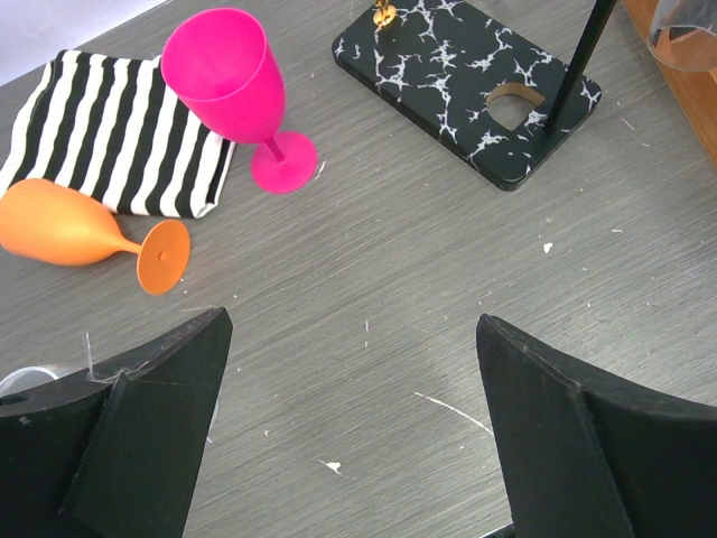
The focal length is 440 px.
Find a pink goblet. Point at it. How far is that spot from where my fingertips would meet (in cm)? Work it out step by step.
Where the fingertips would meet: at (351, 321), depth ≈ 14.9 cm
Pink goblet: at (220, 67), depth ≈ 37.0 cm
Forward = object depth - fingertip depth = 37.0 - 14.9 = 22.1 cm
Right of the fingertips ≈ -11.5 cm
Down from the fingertips ≈ -19.0 cm
Total distance = sqrt(forward^2 + right^2 + down^2) = sqrt(22.1^2 + (-11.5)^2 + (-19.0)^2) = 31.3 cm
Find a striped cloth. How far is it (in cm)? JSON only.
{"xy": [103, 129], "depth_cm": 51.8}
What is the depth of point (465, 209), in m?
0.431
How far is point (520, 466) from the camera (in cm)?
11.0
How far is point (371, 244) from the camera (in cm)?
43.6
